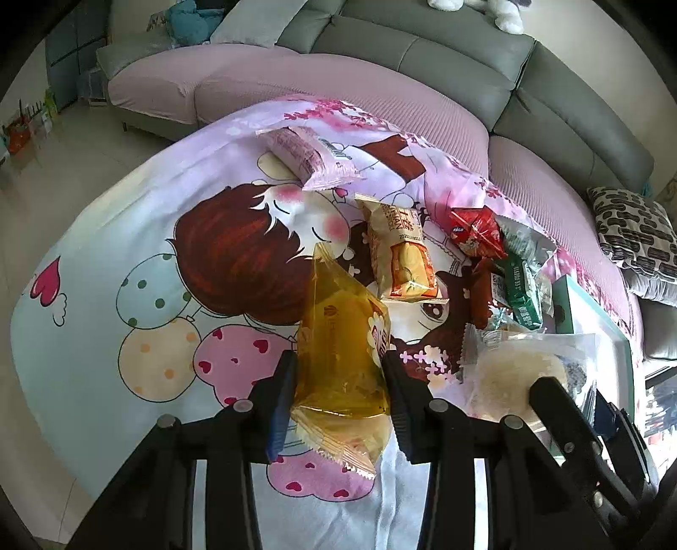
- Find the depth of the pink cartoon-print cloth at pixel 126,263.
- That's 6.0 inches.
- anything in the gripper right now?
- Yellow see-through snack packet between the fingers
- Out of the spot at pixel 244,228 and the translucent amber pastry packet at pixel 343,339, which one is the farther away?
- The spot at pixel 244,228 is further away.
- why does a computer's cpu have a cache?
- It keeps frequently used data close to the processor so it can be read faster than from main memory.
- The translucent amber pastry packet at pixel 343,339 is how far from the pink cartoon-print cloth at pixel 126,263?
- Approximately 7.0 inches.
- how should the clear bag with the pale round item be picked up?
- Gently, without crushing the contents
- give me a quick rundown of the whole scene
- A round table with a cartoon-print tablecloth sits in a living room, with several wrapped snacks scattered on it. Black gripper fingers reach in from the bottom of the frame. Behind the table is a curved grey-green sofa with pink seat covers and some cushions.
